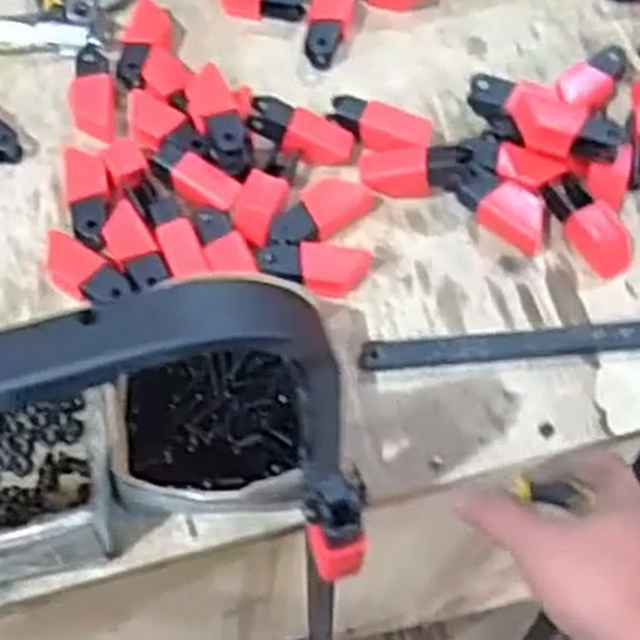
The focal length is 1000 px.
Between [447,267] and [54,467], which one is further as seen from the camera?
[447,267]

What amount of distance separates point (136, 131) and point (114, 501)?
32.4 centimetres

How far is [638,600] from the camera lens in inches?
20.32

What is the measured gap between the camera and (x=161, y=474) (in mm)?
675

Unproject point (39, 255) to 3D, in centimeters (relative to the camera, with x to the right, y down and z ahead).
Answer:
(-22.9, -5.3, 79.5)

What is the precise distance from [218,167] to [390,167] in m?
0.14

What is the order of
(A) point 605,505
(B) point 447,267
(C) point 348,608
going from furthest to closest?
(C) point 348,608
(B) point 447,267
(A) point 605,505

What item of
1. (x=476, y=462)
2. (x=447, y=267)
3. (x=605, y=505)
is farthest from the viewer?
(x=447, y=267)

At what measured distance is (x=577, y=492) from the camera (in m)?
0.63

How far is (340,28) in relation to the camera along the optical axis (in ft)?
2.95

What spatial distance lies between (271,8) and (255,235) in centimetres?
25.4

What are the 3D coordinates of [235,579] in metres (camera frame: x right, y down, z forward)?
(-0.078, 0.238, 0.910)

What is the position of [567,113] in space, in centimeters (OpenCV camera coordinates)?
(19.7, -16.5, 82.3)

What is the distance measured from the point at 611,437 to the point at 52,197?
47.9 cm

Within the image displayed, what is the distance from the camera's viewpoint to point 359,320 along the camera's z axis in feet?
2.55

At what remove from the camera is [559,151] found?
32.49 inches

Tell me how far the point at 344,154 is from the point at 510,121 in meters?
0.14

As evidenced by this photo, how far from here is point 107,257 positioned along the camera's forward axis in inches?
30.73

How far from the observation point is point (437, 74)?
0.91 m

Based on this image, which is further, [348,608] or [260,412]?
[348,608]

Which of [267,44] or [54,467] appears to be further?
[267,44]

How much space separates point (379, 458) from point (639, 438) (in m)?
0.20

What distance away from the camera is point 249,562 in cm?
88.0
